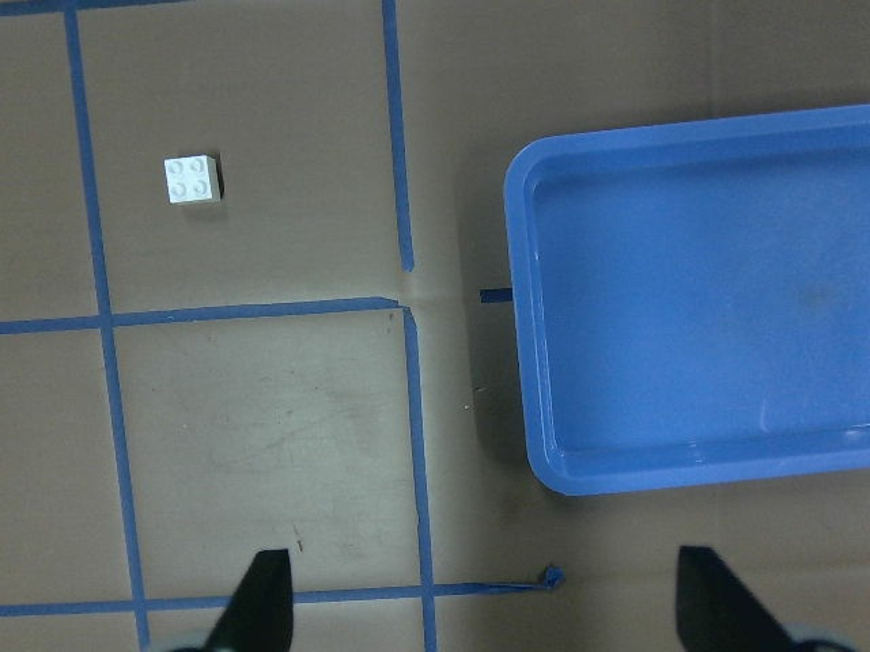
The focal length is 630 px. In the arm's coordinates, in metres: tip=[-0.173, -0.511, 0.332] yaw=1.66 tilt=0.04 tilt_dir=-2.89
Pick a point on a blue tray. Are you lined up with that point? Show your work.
Blue tray: pixel (689, 258)
Spot straight below the gripper: (461, 370)
Gap right in the image ~ 0.177 m
Gap up in the image ~ 0.085 m
Image right, in the arm's axes = (cos(yaw), sin(yaw)) = (cos(1.66), sin(1.66)) = (-0.089, 0.996)
Image up, in the arm's axes = (-sin(yaw), cos(yaw)) = (-0.996, -0.089)
Move = gap right * image right + gap up * image up = 0.177 * (-0.089, 0.996) + 0.085 * (-0.996, -0.089) = (-0.100, 0.169) m
New position = tip + move = (-0.173, -0.511) + (-0.100, 0.169) = (-0.273, -0.342) m
Distance to move = sqrt((-0.100)**2 + 0.169**2) = 0.196 m
Lined up (within 0.02 m)? 0.196 >= 0.02, so no
